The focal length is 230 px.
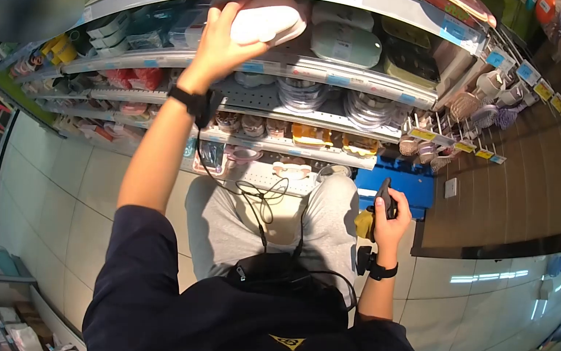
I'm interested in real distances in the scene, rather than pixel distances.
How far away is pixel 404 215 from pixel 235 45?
42.3 cm

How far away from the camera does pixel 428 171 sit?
3.495 ft

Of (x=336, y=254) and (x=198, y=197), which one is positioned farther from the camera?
(x=198, y=197)

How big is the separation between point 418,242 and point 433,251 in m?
0.122

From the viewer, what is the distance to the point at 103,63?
44.2 centimetres

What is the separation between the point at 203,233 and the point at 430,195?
1162 millimetres

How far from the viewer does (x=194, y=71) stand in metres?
0.289

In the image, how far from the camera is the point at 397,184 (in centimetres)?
108.7

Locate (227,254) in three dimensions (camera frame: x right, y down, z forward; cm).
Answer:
(-13.5, 20.5, 54.0)

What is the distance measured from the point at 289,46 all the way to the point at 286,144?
15.91 inches

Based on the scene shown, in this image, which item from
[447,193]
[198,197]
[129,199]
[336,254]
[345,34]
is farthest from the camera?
[447,193]

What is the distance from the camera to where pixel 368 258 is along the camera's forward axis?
45.6cm

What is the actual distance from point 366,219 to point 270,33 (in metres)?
0.388

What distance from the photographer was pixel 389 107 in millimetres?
525

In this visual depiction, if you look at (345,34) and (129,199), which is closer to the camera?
(129,199)

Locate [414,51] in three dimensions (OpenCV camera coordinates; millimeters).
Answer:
(305, -272, 382)

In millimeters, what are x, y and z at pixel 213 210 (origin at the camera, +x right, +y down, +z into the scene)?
(-183, 97, 592)

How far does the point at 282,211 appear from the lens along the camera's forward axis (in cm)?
169.7

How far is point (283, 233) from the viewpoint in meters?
1.182

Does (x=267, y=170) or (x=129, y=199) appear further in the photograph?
(x=267, y=170)

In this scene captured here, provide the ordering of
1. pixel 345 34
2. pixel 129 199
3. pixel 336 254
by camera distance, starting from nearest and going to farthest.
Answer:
1. pixel 129 199
2. pixel 345 34
3. pixel 336 254

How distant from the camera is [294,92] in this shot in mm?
564

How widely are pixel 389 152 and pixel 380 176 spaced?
134 millimetres
